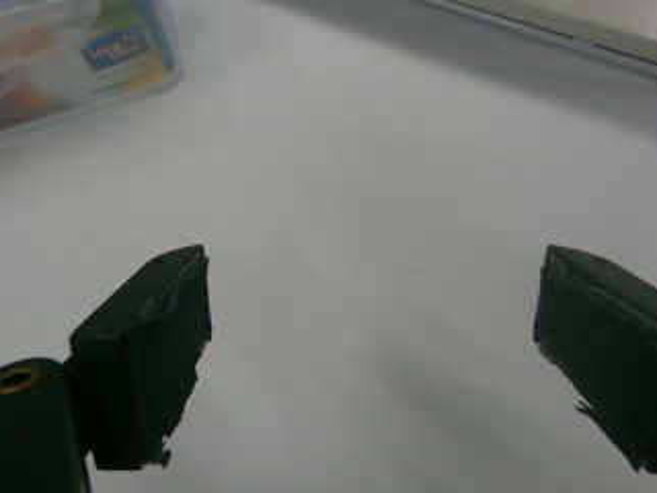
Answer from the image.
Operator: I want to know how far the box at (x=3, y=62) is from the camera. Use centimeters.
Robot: 19.1 centimeters.
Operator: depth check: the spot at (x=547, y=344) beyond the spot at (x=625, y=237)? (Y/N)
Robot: N
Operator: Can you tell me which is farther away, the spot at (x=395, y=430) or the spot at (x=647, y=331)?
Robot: That would be the spot at (x=395, y=430).
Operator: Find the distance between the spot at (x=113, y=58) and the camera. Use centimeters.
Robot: Its depth is about 20.9 centimeters.
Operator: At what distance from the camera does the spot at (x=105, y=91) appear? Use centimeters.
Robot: 22.2 centimeters.
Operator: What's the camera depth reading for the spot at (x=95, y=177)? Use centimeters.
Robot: It's about 20.8 centimeters away.
